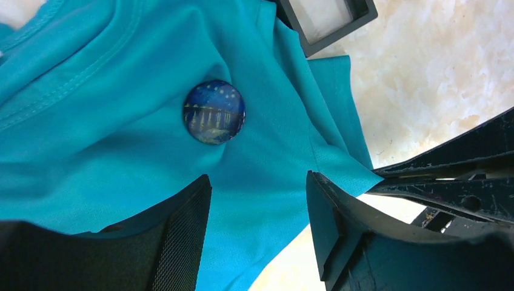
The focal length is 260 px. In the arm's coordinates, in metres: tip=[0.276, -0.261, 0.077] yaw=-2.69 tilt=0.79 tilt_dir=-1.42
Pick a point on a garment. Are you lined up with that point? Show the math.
Garment: pixel (106, 60)
Spot straight below the gripper: (244, 164)
Error right in the picture ≈ -0.085 m
Error up in the picture ≈ 0.069 m
Picture right, in the arm's axes = (cos(yaw), sin(yaw)) = (cos(-2.69), sin(-2.69)) = (-0.900, -0.436)
Picture up, in the arm's axes = (-sin(yaw), cos(yaw)) = (0.436, -0.900)
Move = error right × picture right + error up × picture up = -0.085 × (-0.900, -0.436) + 0.069 × (0.436, -0.900) = (0.107, -0.025) m
Goal = tip + move = (0.276, -0.261) + (0.107, -0.025) = (0.383, -0.286) m
Length of the move = √(0.107² + (-0.025)²) = 0.110 m
Lined up (within 0.02 m)? 0.110 ≥ 0.02, so no
